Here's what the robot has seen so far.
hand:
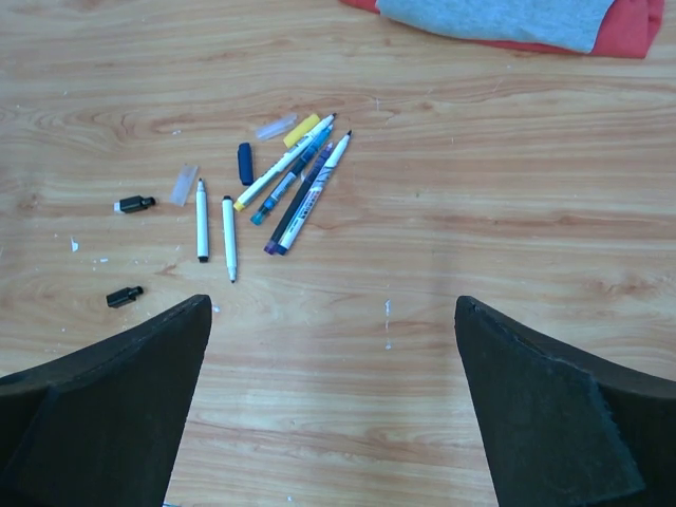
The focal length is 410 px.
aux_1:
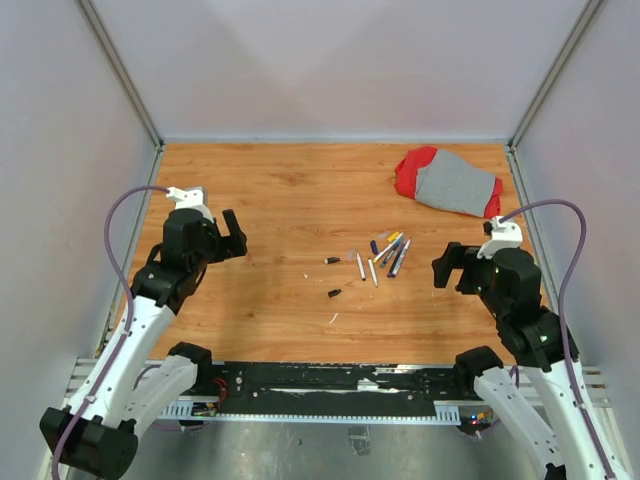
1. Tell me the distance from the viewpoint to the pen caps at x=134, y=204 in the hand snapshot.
That's 40.9 centimeters.
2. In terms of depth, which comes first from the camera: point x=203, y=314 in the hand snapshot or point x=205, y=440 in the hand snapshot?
Point x=203, y=314 in the hand snapshot is in front.
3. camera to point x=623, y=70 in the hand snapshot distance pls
It's about 35.7 centimeters away.
